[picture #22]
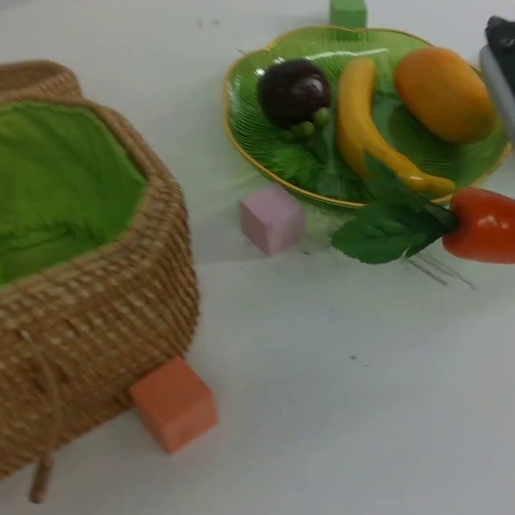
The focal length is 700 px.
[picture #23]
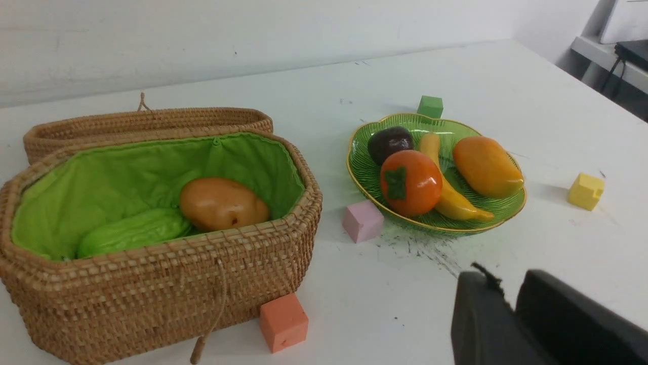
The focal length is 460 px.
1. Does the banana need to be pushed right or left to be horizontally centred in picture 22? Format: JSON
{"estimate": "left"}
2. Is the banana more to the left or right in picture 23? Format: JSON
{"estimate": "right"}
